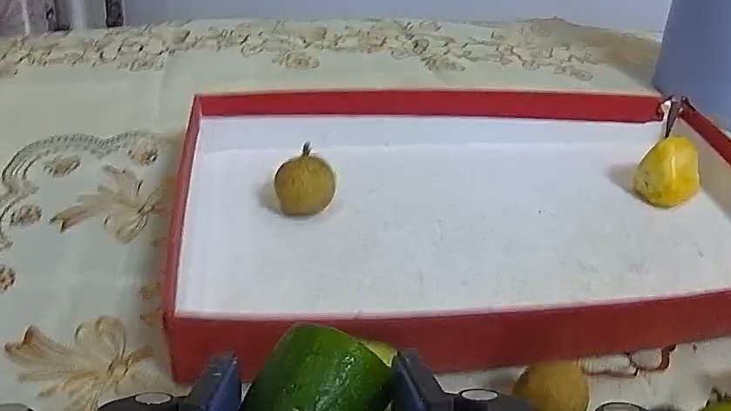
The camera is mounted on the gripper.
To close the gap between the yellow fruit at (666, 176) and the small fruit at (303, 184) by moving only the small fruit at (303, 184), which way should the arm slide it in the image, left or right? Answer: right
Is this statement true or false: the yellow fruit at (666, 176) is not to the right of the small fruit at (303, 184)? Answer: false
